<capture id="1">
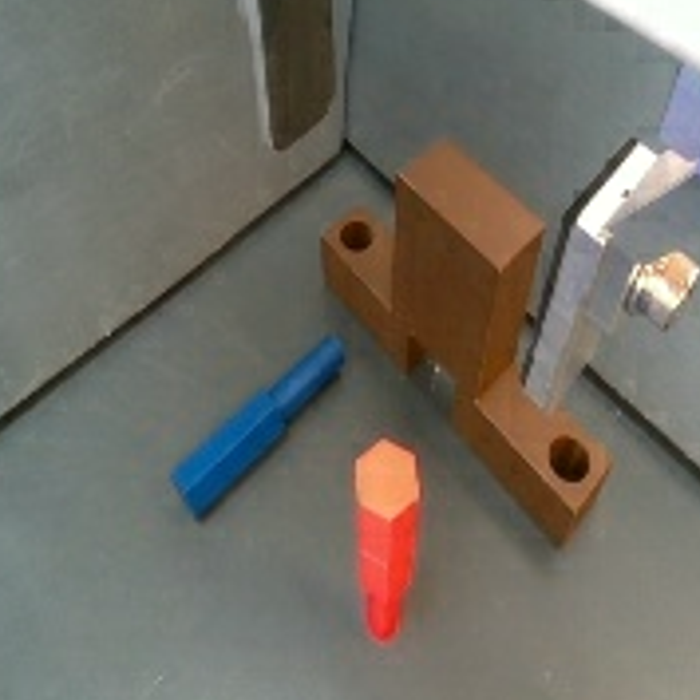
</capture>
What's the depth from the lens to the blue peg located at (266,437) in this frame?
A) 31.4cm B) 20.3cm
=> A) 31.4cm
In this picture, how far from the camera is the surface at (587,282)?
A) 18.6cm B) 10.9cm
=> B) 10.9cm
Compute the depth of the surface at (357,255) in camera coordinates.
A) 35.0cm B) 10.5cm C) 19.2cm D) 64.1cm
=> A) 35.0cm
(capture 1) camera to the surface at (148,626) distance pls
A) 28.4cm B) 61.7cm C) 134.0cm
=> A) 28.4cm
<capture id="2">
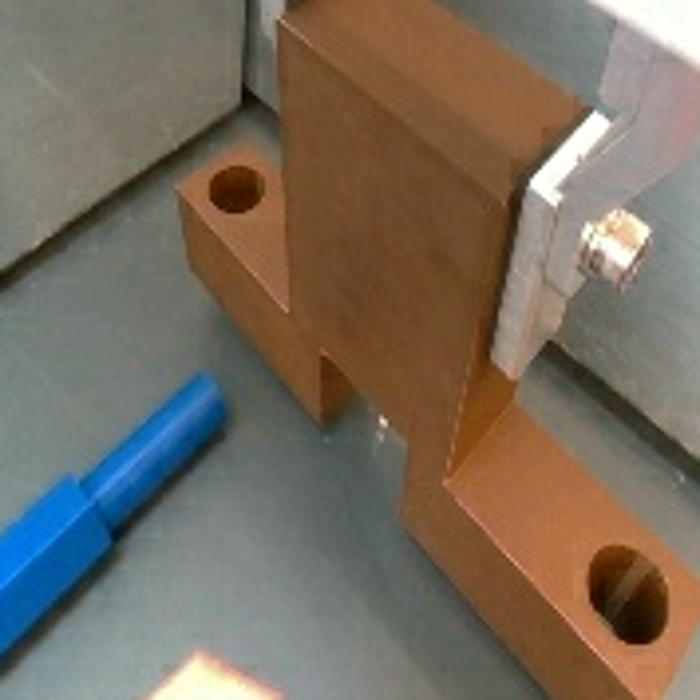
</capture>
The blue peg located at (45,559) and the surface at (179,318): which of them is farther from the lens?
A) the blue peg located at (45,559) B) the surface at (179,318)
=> B) the surface at (179,318)
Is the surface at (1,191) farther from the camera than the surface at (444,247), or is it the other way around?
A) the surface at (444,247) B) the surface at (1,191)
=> B) the surface at (1,191)
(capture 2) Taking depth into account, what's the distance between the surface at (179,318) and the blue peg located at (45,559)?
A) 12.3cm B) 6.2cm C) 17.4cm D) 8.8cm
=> D) 8.8cm
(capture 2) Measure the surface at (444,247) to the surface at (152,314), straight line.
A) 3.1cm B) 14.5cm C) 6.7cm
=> B) 14.5cm
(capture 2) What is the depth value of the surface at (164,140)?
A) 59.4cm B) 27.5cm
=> B) 27.5cm
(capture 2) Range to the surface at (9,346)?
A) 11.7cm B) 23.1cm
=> B) 23.1cm
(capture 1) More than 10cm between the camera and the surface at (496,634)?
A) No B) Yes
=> B) Yes
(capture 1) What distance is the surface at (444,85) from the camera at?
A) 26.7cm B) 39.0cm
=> B) 39.0cm
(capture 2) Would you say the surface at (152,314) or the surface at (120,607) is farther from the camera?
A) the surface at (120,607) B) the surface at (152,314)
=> B) the surface at (152,314)
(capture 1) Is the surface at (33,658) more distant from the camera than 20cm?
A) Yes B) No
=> A) Yes
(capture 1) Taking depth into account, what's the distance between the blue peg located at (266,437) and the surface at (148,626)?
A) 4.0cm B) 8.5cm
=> B) 8.5cm
